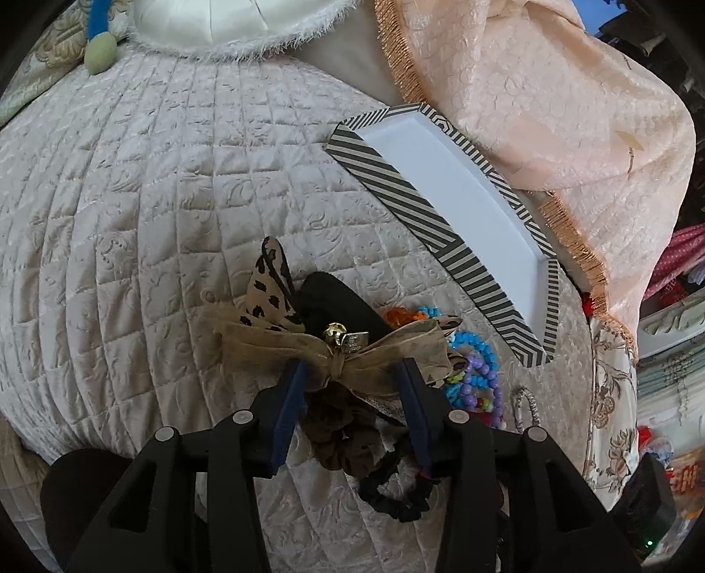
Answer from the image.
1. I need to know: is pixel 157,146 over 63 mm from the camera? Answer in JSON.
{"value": true}
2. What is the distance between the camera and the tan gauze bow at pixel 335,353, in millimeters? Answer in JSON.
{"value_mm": 118}
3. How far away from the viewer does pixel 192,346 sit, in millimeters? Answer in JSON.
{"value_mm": 127}
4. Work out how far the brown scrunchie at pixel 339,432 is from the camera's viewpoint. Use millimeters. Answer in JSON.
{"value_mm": 132}
